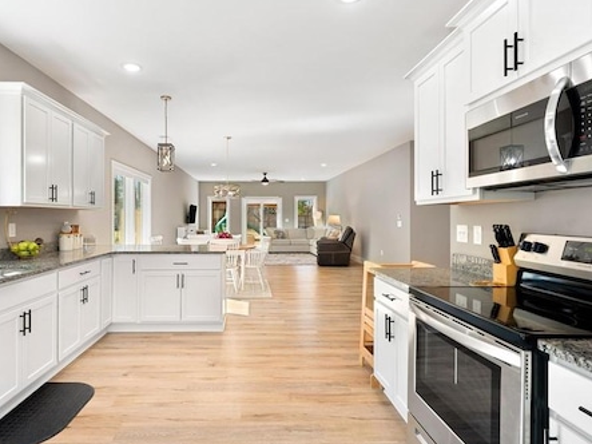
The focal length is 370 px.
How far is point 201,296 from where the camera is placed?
3.91 metres

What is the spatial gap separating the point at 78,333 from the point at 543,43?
3.65 metres

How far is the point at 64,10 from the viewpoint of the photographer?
2352mm

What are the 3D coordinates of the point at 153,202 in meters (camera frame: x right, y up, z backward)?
(-2.98, 0.40, -7.33)

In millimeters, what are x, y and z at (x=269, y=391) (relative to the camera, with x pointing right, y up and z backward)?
(-209, -1232, -2674)

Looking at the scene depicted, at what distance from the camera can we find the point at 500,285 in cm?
210

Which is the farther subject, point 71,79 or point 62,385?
point 71,79

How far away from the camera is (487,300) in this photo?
172cm

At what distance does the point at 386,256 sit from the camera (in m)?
8.52

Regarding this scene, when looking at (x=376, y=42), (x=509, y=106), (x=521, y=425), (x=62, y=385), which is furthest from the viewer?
(x=376, y=42)

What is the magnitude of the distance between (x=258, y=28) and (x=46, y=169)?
7.08 feet

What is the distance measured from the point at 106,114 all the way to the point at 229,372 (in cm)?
387

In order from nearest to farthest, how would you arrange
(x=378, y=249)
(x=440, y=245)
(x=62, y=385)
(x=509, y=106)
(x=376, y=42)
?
1. (x=509, y=106)
2. (x=62, y=385)
3. (x=376, y=42)
4. (x=440, y=245)
5. (x=378, y=249)

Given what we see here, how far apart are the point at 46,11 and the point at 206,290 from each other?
9.14ft

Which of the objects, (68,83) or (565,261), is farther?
(68,83)

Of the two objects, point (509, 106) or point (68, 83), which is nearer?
point (509, 106)

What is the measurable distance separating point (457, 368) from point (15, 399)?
2613 mm

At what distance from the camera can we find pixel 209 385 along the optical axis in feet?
8.89

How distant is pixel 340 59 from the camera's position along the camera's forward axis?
3.37 m

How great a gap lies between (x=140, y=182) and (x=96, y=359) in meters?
4.37

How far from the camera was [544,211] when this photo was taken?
211 centimetres

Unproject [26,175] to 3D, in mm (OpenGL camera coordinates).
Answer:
(-2141, 365, -2699)

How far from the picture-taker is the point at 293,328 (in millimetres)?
4216
